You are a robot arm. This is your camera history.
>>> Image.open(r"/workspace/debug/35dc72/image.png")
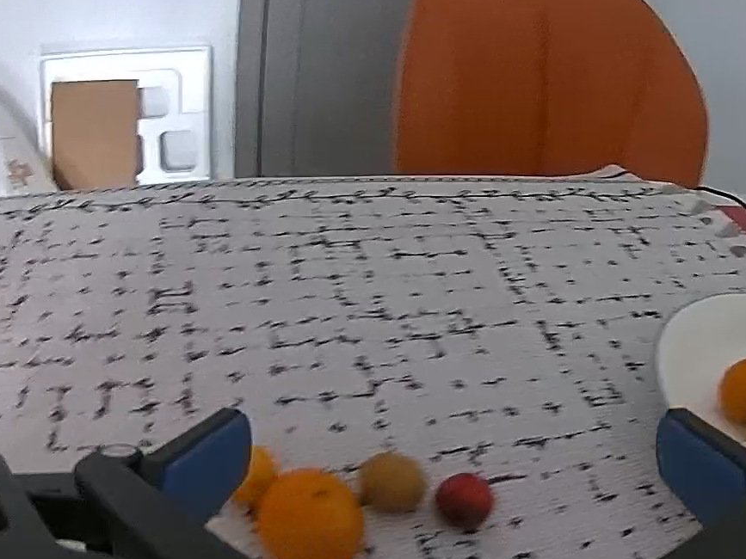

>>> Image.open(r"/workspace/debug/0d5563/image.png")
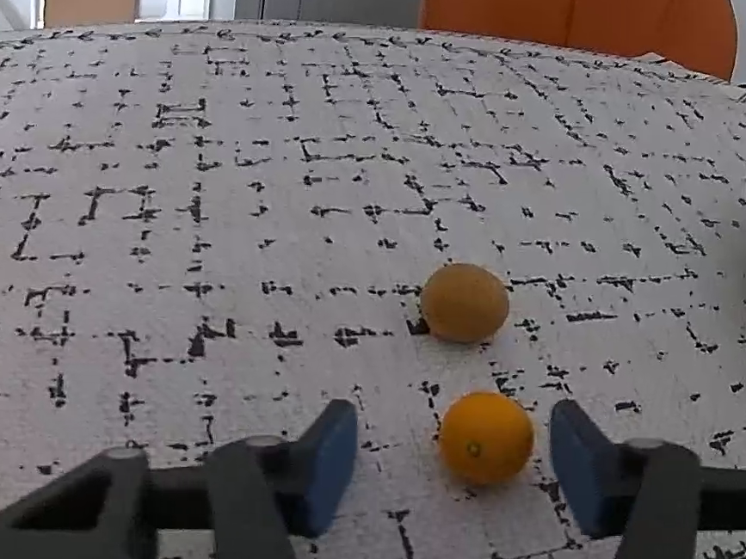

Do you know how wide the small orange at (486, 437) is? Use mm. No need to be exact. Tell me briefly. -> Something like 25 millimetres.
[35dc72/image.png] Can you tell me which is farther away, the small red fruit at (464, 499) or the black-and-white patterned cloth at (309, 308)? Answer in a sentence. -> My answer is the black-and-white patterned cloth.
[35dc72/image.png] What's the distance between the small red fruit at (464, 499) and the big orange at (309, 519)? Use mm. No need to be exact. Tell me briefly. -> Around 66 millimetres, point to point.
